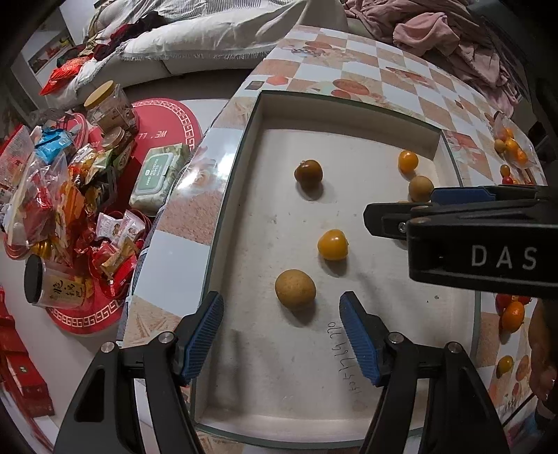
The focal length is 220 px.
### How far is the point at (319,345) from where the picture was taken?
14 centimeters.

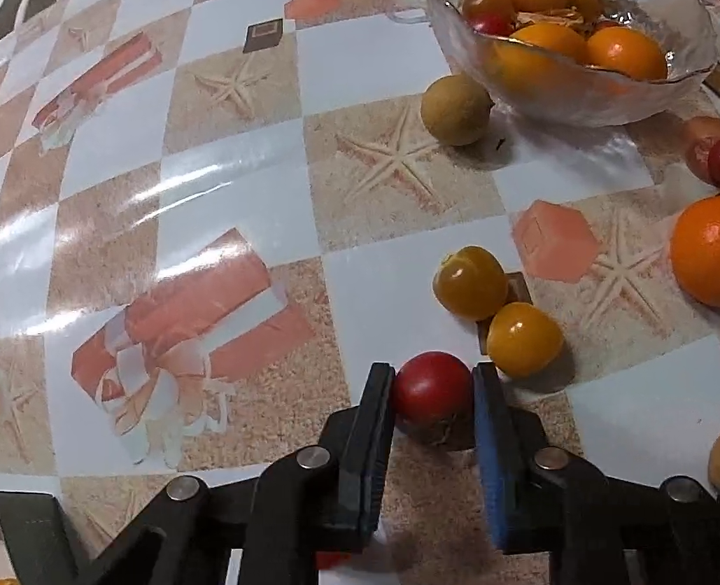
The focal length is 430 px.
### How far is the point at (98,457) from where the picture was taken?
13 centimeters.

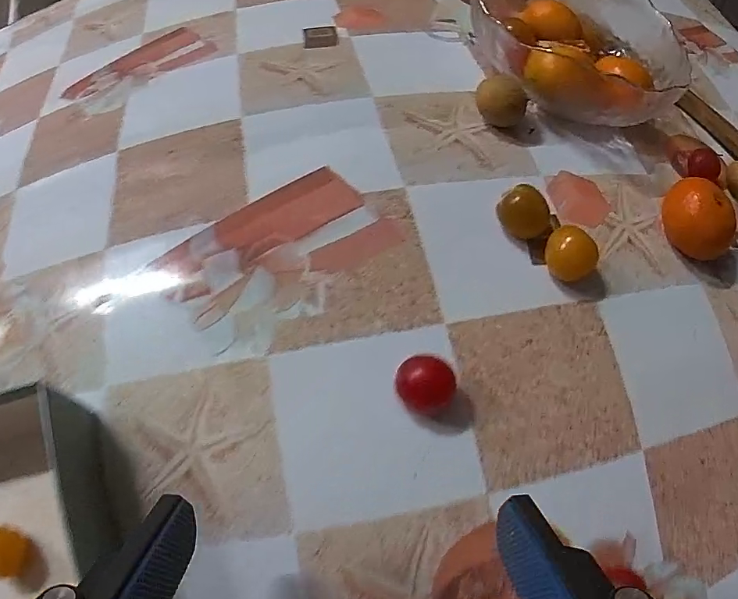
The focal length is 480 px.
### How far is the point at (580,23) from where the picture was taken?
23 centimeters.

